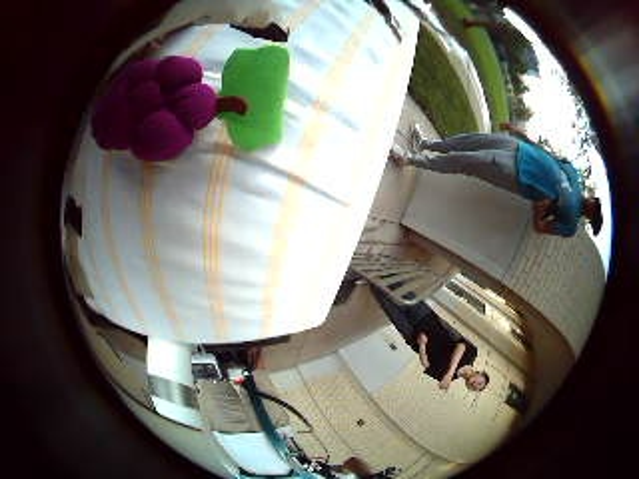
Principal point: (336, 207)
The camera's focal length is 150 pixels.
Which is the more distant of the spot at pixel (214, 208) and the spot at pixel (422, 182)?
the spot at pixel (422, 182)

Estimate depth: the spot at pixel (208, 196).
~94 mm

Based on this photo, what's the distance between the spot at pixel (314, 330) and the spot at pixel (422, 182)?
~2117 mm

Am I right that the spot at pixel (400, 144) is closer to the camera than the spot at pixel (314, 330), or not? Return a boolean.
true

Is the spot at pixel (430, 230) in excess of 2000 mm from the lens? Return a boolean.
false

how far away is the spot at pixel (450, 238) from the camera in this shot
~1147 mm

